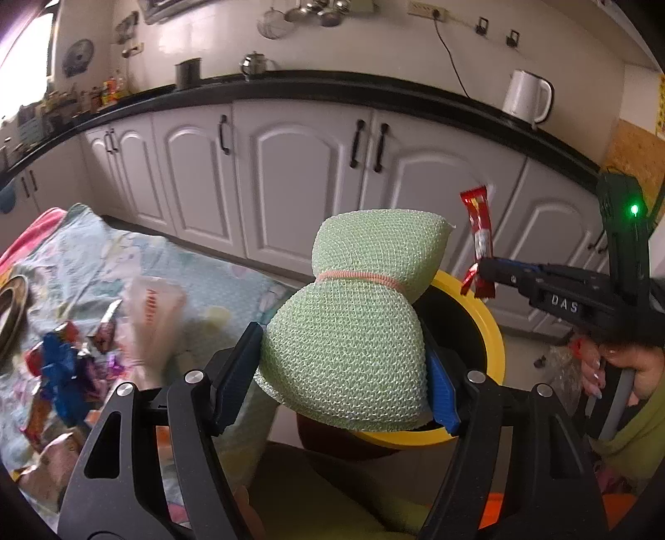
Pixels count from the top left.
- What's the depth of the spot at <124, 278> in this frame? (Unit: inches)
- about 9.6 inches
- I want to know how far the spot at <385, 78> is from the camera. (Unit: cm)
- about 85.1 centimeters
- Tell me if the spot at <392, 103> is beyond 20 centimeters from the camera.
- yes
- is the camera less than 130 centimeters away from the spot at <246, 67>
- yes
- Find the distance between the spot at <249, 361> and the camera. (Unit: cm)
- about 8.9 centimeters
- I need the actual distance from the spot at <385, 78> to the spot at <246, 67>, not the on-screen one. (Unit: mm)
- about 593 millimeters
